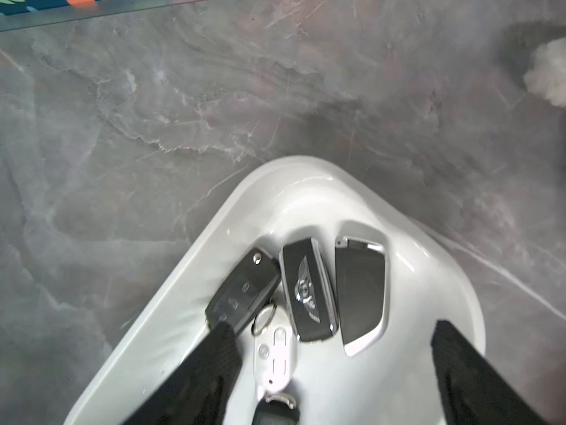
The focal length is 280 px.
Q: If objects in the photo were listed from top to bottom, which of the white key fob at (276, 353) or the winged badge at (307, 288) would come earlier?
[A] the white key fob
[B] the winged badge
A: [B]
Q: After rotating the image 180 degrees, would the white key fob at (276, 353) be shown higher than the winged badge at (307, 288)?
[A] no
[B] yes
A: [B]
